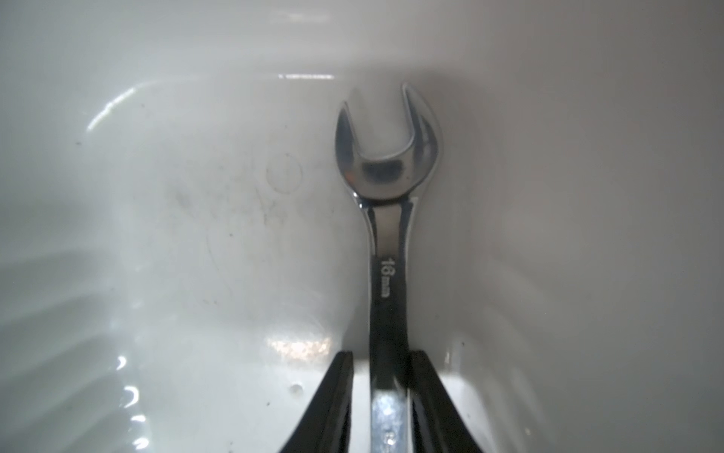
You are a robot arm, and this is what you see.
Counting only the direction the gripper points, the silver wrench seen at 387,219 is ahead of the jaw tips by 0.8 centimeters.
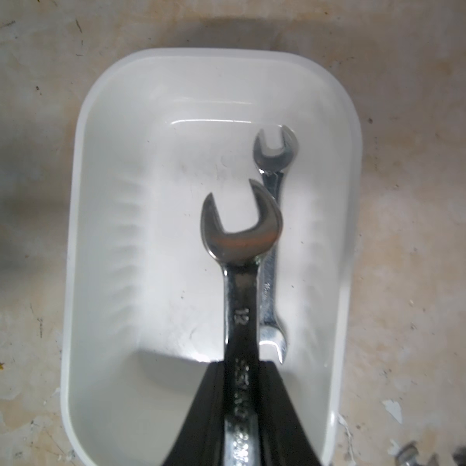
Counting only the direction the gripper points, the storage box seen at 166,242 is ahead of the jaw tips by 12.7 centimeters.
